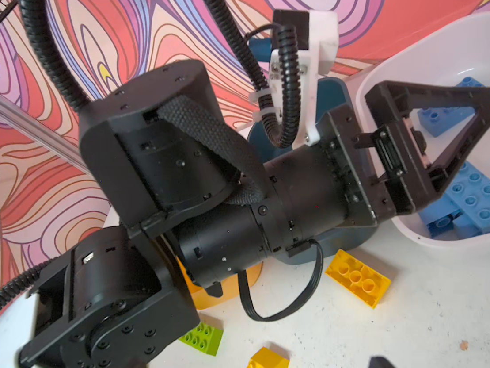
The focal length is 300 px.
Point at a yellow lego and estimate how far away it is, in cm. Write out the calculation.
Pixel: (356, 277)
Edges: (331, 261), (383, 295)
Size in pixels = √((383 - 331)² + (295 - 261)²) = 62 px
True size ≈ 6.2 cm
Distance = focal length · true size / size in pixels = 300 · 6.2 / 62 = 30.0 cm
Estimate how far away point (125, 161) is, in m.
0.13
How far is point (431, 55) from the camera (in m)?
0.36
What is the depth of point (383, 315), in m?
0.30
